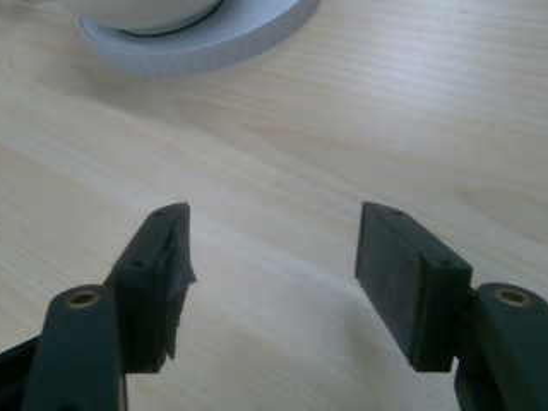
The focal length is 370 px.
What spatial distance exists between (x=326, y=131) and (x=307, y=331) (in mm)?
90

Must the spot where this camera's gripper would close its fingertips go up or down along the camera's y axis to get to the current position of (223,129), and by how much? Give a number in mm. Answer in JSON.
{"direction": "up", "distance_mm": 44}

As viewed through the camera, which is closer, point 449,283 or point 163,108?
point 449,283

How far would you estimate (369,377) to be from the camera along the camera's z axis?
0.12 metres

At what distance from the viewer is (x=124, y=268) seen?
68 millimetres

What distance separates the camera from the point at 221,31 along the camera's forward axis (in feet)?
0.65

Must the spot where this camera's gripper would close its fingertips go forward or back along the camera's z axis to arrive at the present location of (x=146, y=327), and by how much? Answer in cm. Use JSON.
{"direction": "back", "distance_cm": 4.3}

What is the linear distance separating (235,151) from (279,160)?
0.02 m

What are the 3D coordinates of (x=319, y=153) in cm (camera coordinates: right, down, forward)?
(2.0, -2.3, 16.7)

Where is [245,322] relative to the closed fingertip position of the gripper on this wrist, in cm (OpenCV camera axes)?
(-0.9, 3.5, 1.8)

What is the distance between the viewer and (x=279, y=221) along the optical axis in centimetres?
15.1

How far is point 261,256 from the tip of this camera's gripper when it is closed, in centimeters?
3.4

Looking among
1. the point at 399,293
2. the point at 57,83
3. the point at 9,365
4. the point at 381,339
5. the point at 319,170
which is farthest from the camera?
the point at 57,83

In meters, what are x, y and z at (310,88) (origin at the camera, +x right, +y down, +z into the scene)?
(0.018, -0.059, 0.189)

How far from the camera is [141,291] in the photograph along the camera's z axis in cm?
6.8

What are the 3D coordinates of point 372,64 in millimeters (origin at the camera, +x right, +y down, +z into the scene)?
(49, -71, 192)

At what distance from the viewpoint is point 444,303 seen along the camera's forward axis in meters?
0.07

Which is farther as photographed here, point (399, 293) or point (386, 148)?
point (386, 148)

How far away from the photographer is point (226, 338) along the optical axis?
0.13 m

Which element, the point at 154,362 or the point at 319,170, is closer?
the point at 154,362

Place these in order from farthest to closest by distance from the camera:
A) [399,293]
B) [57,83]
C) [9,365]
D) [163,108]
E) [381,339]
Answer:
[57,83] > [163,108] > [381,339] > [399,293] > [9,365]

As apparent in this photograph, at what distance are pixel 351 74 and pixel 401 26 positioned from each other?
4.5cm

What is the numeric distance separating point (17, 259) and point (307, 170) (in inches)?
5.27

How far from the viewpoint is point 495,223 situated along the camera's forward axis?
14.1cm

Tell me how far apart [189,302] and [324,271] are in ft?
0.17

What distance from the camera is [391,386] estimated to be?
0.12 meters
